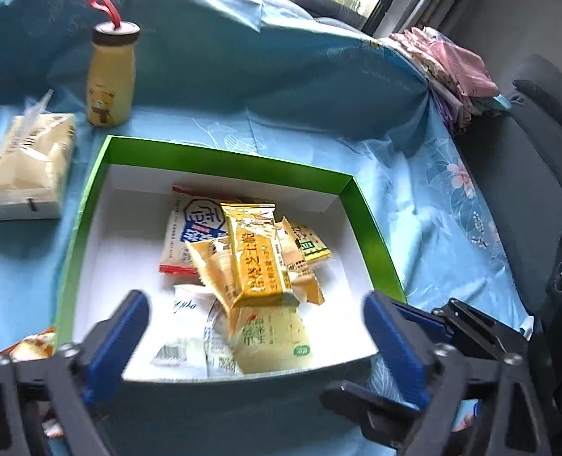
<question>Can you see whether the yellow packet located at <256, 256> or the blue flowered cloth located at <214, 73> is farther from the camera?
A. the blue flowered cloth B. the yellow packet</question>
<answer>A</answer>
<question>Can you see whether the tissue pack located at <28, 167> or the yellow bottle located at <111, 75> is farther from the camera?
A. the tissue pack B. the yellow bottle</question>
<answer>B</answer>
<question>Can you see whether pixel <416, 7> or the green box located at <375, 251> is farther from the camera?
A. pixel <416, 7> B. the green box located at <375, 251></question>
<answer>A</answer>
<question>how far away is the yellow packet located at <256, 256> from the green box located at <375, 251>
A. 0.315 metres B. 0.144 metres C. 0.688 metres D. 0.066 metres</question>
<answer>B</answer>
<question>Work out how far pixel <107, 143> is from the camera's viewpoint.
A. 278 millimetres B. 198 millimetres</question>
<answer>B</answer>
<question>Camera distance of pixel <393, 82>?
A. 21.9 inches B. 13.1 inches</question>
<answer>A</answer>
